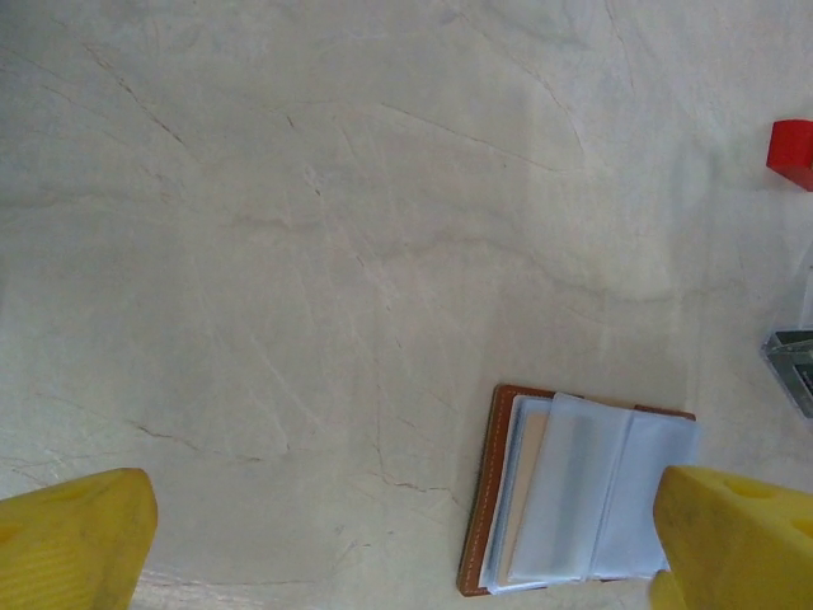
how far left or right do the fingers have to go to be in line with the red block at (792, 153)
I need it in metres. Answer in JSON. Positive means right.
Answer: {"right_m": 0.266}
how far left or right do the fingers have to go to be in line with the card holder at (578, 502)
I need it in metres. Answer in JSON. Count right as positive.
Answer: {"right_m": 0.095}
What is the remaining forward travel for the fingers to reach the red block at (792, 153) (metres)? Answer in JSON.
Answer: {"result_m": 0.277}
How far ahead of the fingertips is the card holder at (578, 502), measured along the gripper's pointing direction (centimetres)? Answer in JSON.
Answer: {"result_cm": 12.3}
